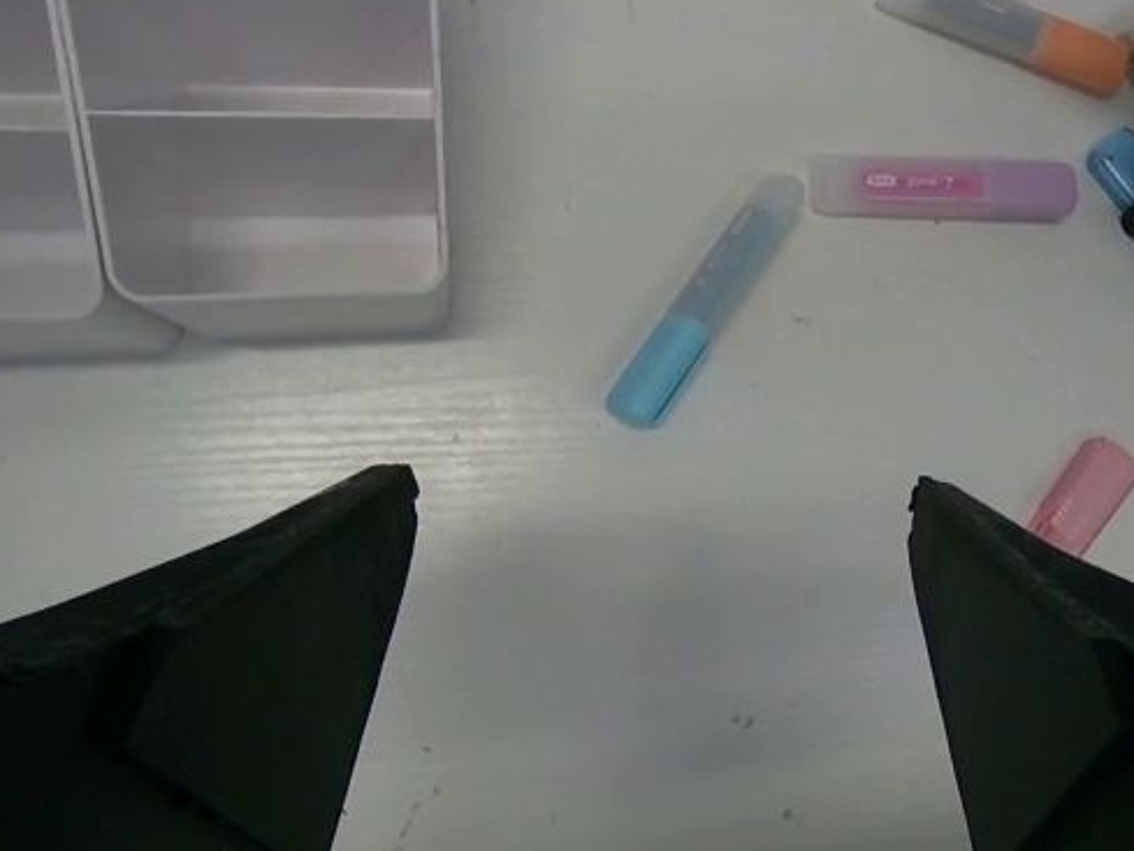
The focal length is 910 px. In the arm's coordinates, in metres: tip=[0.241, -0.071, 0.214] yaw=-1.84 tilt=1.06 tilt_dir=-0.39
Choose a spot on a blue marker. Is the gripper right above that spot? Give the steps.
Blue marker: pixel (655, 381)
Where the gripper would land: (559, 521)
Offset right in the picture ≈ 0.032 m
Offset up in the picture ≈ 0.052 m
Picture right, in the arm's axes = (cos(yaw), sin(yaw)) = (cos(-1.84), sin(-1.84)) = (-0.266, -0.964)
Picture up, in the arm's axes = (-sin(yaw), cos(yaw)) = (0.964, -0.266)
Move = offset right * picture right + offset up * picture up = 0.032 * (-0.266, -0.964) + 0.052 * (0.964, -0.266) = (0.042, -0.045) m
Goal = tip + move = (0.241, -0.071) + (0.042, -0.045) = (0.283, -0.116) m
Length of the move = sqrt(0.042^2 + (-0.045)^2) = 0.062 m
Lined up (within 0.02 m)? 0.062 >= 0.02, so no
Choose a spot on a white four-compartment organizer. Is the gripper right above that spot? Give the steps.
White four-compartment organizer: pixel (195, 79)
Where the gripper would land: (559, 521)
Offset right in the picture ≈ -0.138 m
Offset up in the picture ≈ 0.156 m
Picture right, in the arm's axes = (cos(yaw), sin(yaw)) = (cos(-1.84), sin(-1.84)) = (-0.266, -0.964)
Picture up, in the arm's axes = (-sin(yaw), cos(yaw)) = (0.964, -0.266)
Move = offset right * picture right + offset up * picture up = -0.138 * (-0.266, -0.964) + 0.156 * (0.964, -0.266) = (0.187, 0.092) m
Goal = tip + move = (0.241, -0.071) + (0.187, 0.092) = (0.428, 0.021) m
Length of the move = sqrt(0.187^2 + 0.092^2) = 0.208 m
Lined up (within 0.02 m)? 0.208 >= 0.02, so no
